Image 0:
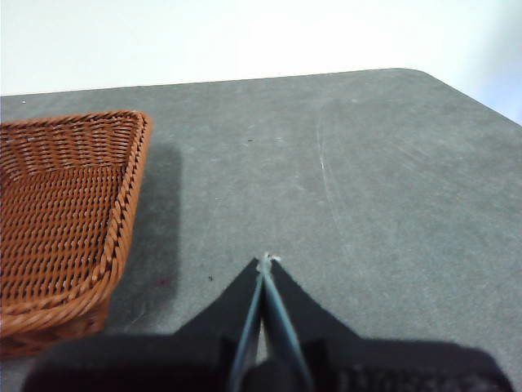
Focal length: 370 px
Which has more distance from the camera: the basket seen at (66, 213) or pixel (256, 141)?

pixel (256, 141)

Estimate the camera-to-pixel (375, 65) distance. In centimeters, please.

75.5

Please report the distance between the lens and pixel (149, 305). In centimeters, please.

27.0

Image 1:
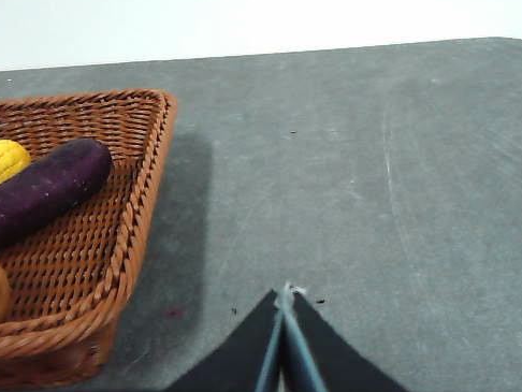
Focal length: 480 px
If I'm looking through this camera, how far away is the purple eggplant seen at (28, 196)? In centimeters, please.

32.9

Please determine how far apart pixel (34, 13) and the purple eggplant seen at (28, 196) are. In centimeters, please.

46.9

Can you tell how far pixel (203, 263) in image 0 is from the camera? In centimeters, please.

30.5

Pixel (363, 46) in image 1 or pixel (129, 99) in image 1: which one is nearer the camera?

pixel (129, 99) in image 1

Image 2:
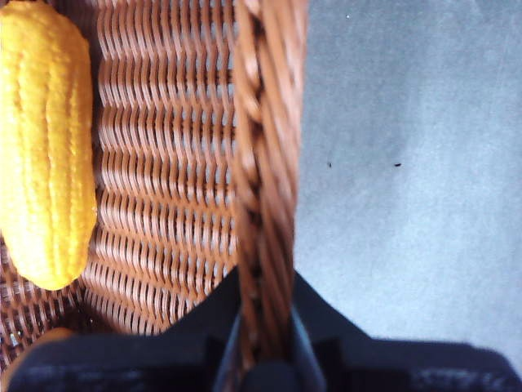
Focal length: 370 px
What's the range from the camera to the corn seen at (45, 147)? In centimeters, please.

19.0

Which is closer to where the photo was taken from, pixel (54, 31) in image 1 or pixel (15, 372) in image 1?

pixel (15, 372) in image 1

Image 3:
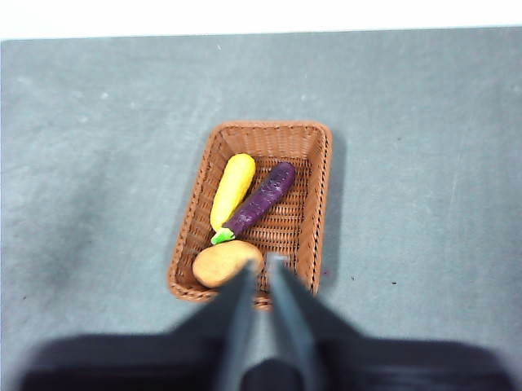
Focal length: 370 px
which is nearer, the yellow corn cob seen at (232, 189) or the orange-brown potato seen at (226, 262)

orange-brown potato

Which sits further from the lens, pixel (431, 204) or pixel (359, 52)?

pixel (359, 52)

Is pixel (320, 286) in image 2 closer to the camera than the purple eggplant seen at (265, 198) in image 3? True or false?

true

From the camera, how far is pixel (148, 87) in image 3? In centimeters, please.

76.2

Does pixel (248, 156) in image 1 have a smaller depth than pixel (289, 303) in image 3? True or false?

false

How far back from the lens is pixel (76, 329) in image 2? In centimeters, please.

23.8

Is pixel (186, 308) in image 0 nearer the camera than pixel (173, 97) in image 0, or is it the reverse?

pixel (186, 308) in image 0

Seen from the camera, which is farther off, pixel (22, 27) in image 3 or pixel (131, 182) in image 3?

pixel (22, 27) in image 3

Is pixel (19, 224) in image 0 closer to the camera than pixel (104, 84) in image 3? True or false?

true

